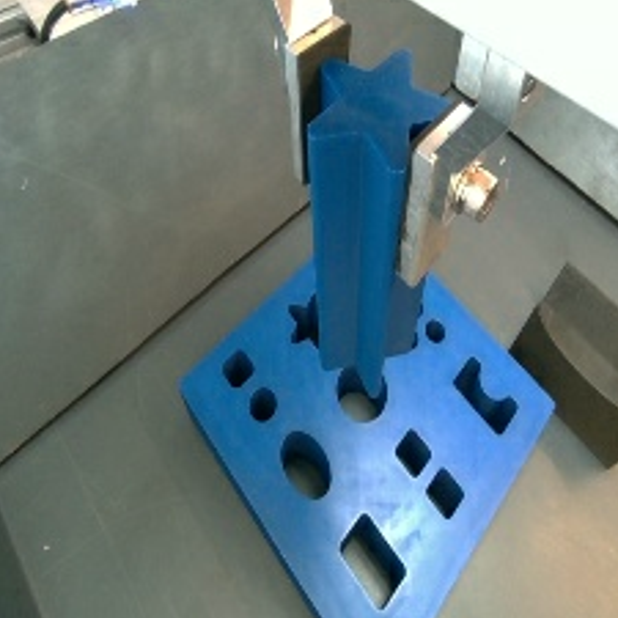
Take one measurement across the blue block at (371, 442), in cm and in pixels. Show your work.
True size ≈ 22.7 cm
Endpoints: (269, 536), (488, 336)
Size in pixels = √((488 - 269)² + (536 - 336)²) = 297 px
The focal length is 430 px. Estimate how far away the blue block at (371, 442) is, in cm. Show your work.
Distance from the camera = focal length · true size / size in pixels = 430 · 22.7 / 297 = 32.9 cm
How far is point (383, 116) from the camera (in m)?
0.124
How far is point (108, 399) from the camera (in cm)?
39.1
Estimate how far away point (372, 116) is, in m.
0.124
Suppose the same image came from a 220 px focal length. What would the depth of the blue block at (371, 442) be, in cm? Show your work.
Distance from the camera = focal length · true size / size in pixels = 220 · 22.7 / 297 = 16.8 cm
